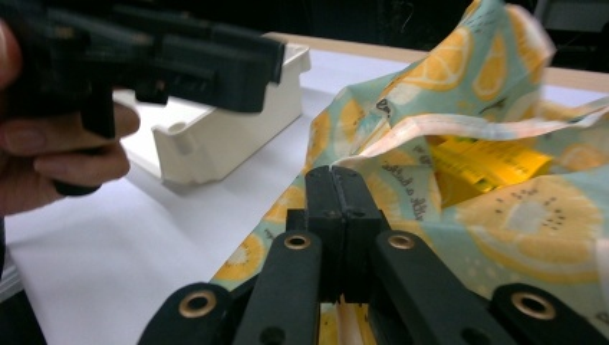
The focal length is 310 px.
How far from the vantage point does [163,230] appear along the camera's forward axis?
11.64 inches

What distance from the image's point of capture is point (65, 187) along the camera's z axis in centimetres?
17.8

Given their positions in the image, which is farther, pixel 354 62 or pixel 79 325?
pixel 354 62

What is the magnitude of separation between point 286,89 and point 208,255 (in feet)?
0.65

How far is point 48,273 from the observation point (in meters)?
0.28

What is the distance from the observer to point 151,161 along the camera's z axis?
1.256 ft

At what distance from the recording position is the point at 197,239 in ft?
0.92

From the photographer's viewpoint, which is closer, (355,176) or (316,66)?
(355,176)

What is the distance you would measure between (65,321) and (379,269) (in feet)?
0.93

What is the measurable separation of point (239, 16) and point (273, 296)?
70.62 inches

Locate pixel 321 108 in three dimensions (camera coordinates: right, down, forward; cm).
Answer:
(2.2, -8.3, 41.0)

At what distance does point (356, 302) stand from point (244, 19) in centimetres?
177.7

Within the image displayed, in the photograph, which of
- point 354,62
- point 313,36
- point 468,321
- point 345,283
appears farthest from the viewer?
point 313,36

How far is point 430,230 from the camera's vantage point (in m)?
0.09

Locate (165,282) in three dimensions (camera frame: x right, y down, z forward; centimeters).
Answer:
(-11.2, 9.0, 25.2)

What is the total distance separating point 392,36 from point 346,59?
1.62 metres

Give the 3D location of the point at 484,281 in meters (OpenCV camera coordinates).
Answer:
(0.051, 0.031, 0.087)

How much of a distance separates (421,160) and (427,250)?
9.5cm

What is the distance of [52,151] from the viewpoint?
155 millimetres

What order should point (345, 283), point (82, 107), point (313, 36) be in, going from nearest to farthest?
point (345, 283), point (82, 107), point (313, 36)

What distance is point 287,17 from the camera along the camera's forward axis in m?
1.61

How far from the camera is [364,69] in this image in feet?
1.55

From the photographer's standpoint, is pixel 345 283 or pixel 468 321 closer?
pixel 468 321
